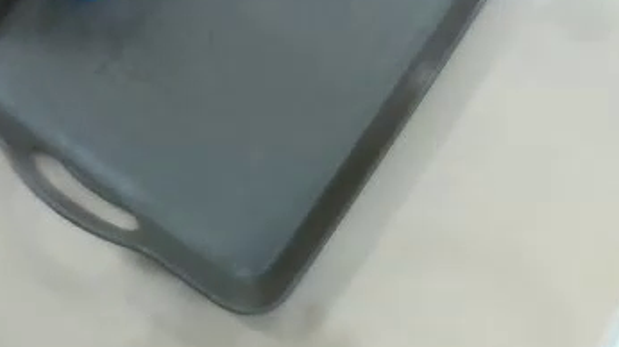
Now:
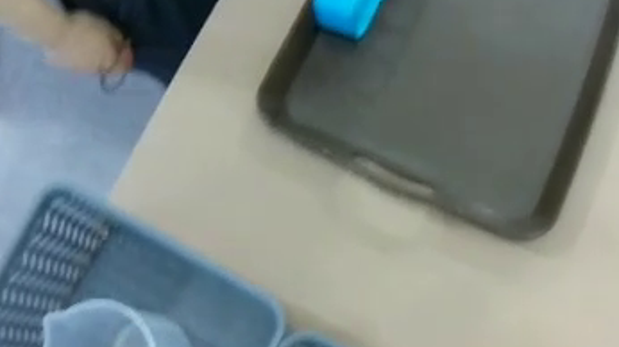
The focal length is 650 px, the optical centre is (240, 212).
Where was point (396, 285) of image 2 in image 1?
[67, 336]
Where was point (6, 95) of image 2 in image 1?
out of view
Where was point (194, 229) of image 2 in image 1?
out of view
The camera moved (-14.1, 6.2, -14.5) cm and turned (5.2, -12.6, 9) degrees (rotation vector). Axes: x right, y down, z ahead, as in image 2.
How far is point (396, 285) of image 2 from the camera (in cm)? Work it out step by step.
In image 1: (67, 336)
Lens distortion: too large to triangulate
Depth by eye ≈ 55.0 cm
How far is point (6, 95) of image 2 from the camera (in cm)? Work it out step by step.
In image 1: out of view, so can't triangulate
Depth by eye ≈ 178.6 cm
